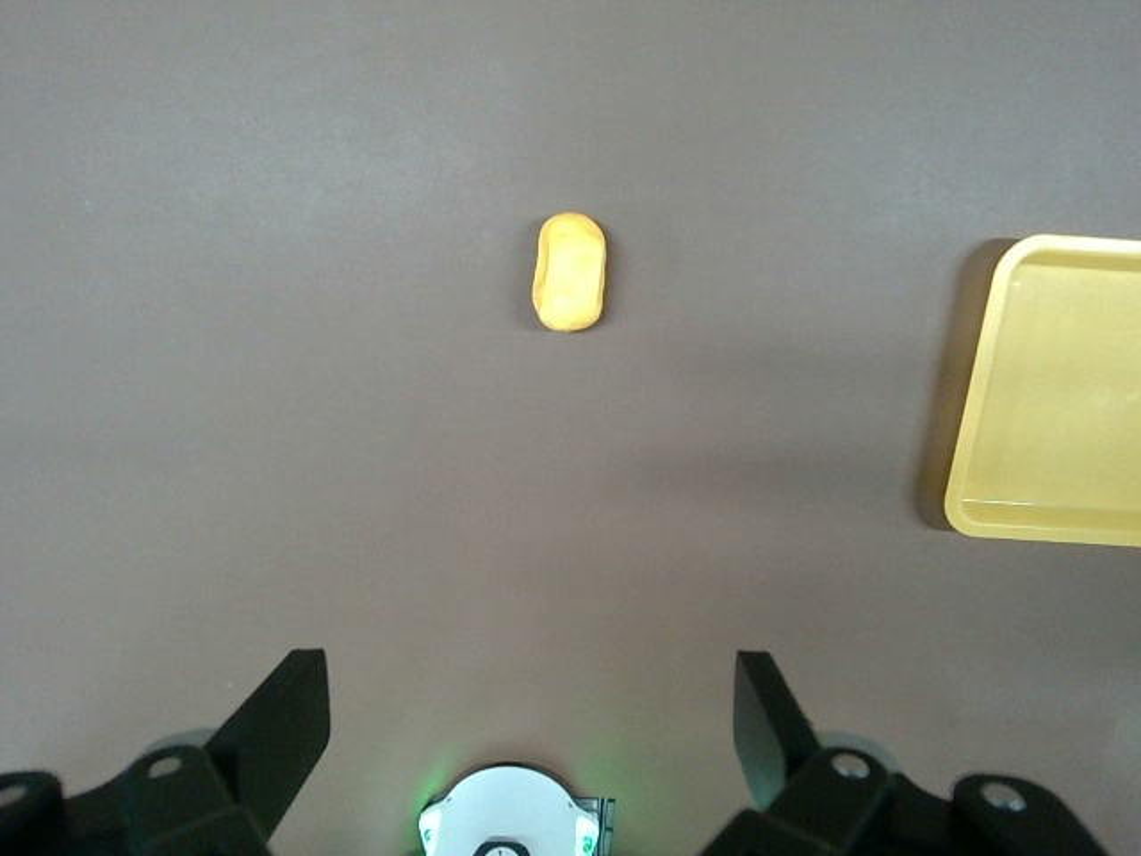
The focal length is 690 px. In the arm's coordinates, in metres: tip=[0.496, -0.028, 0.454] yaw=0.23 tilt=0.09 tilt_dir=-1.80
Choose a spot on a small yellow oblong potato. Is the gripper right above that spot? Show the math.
Small yellow oblong potato: at (573, 241)
Where the gripper would land: (584, 419)
Error right in the picture ~ -0.005 m
Error up in the picture ~ 0.147 m
Picture right, in the arm's axes = (cos(yaw), sin(yaw)) = (cos(0.23), sin(0.23)) = (0.974, 0.228)
Picture up, in the arm's axes = (-sin(yaw), cos(yaw)) = (-0.228, 0.974)
Move = error right * picture right + error up * picture up = -0.005 * (0.974, 0.228) + 0.147 * (-0.228, 0.974) = (-0.038, 0.142) m
New position = tip + move = (0.496, -0.028) + (-0.038, 0.142) = (0.458, 0.114) m
Distance to move = sqrt((-0.038)**2 + 0.142**2) = 0.147 m
Lined up (within 0.02 m)? 0.147 >= 0.02, so no
